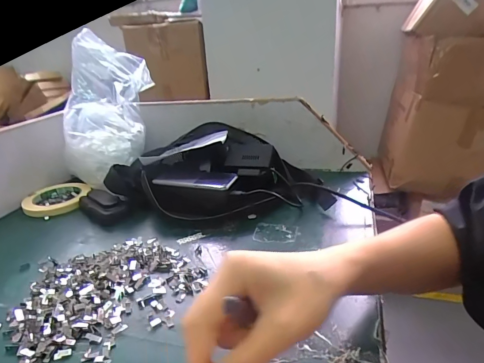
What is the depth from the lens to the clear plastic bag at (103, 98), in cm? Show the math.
Edges: (113, 47), (96, 187)
True size across the view ~ 25.6 cm
Size in the image = sqrt((113 - 96)**2 + (187 - 47)**2) = 141 px
Focal length ~ 350 px
Depth = focal length * true size / size in the image = 350 * 25.6 / 141 = 63.5 cm
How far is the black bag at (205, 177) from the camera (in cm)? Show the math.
Edges: (107, 189), (308, 173)
True size across the view ~ 32.7 cm
Size in the image = sqrt((308 - 107)**2 + (189 - 173)**2) = 202 px
Depth = focal length * true size / size in the image = 350 * 32.7 / 202 = 56.7 cm
